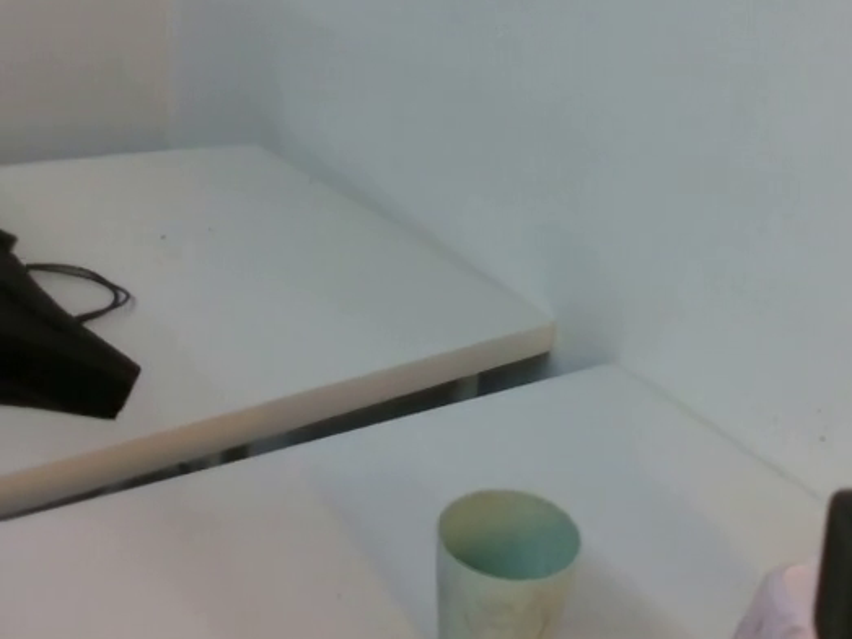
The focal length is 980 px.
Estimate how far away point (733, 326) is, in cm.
79.2
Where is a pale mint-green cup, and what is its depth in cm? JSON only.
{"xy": [509, 545], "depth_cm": 54.8}
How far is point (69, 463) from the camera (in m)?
0.66
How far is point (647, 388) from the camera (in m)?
0.88
